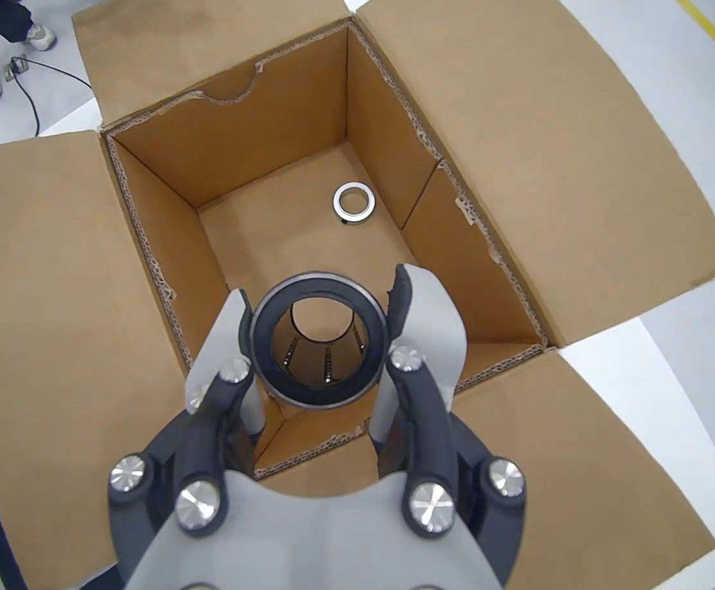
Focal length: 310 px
**Question:** Roughly how far is the spot at (x=161, y=104) from the spot at (x=558, y=503) in the actual scene?
**Answer:** 0.389 meters.

**Question:** Camera distance of the spot at (x=544, y=563)?
**Answer:** 0.146 meters.

**Question:** How far is the spot at (x=608, y=124) from where the picture was taken?
**Answer:** 0.200 meters.

**Question:** How far away from the viewer does the spot at (x=558, y=503) sit?
**Answer:** 0.159 meters.

